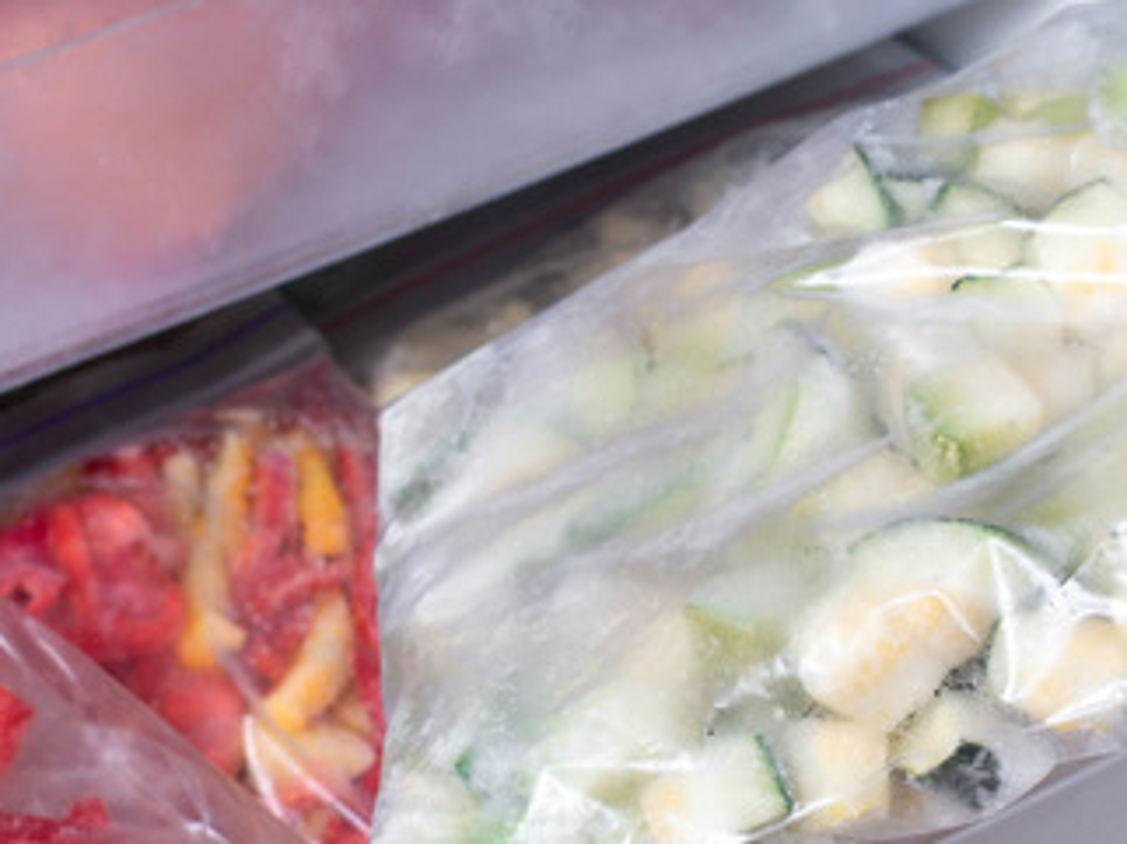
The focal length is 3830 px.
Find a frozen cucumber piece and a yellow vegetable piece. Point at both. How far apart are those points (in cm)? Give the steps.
Frozen cucumber piece: at (908, 614), depth ≈ 70.6 cm
Yellow vegetable piece: at (211, 551), depth ≈ 92.1 cm
Difference in the image plane ≈ 15.6 cm
Depth difference = 92.1 − 70.6 = 21.5 cm
Distance = √(difference in the image plane² + depth difference²) = √(15.6² + 21.5²) = 26.6 cm
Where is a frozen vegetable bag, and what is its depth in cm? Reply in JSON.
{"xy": [918, 495], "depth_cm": 74.0}
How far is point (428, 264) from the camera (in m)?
1.017
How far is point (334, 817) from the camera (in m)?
0.874
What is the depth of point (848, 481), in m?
0.748
